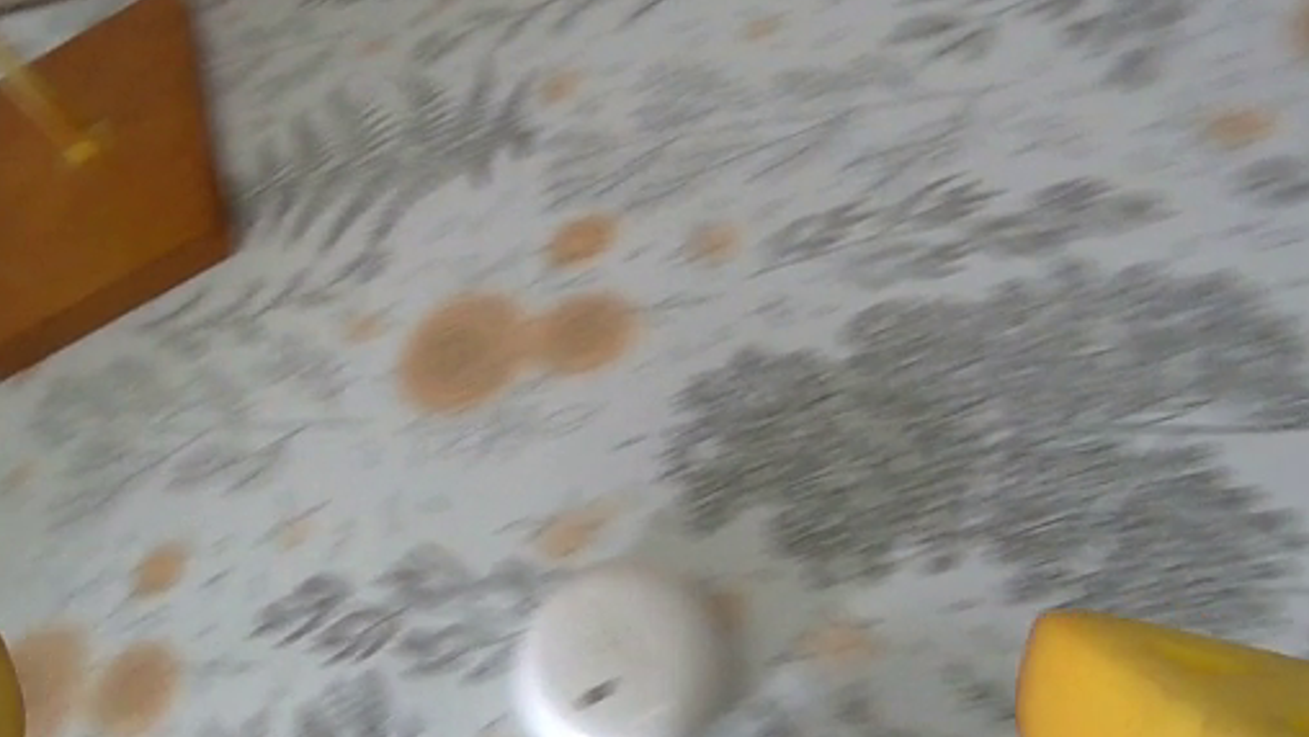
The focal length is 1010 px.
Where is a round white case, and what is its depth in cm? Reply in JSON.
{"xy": [619, 663], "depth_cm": 23.0}
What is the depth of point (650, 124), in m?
0.364
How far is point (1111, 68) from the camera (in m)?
0.304
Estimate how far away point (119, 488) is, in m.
0.354
